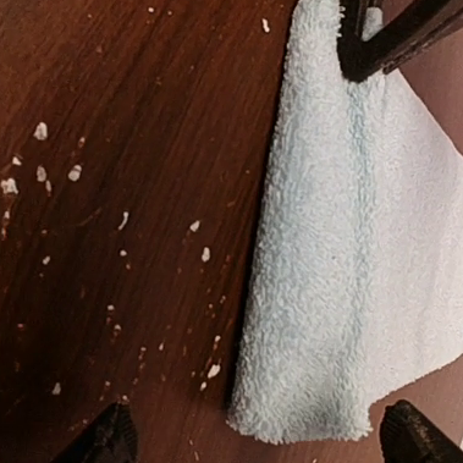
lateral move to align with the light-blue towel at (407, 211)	7.7 centimeters right
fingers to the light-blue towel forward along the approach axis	12.3 centimeters
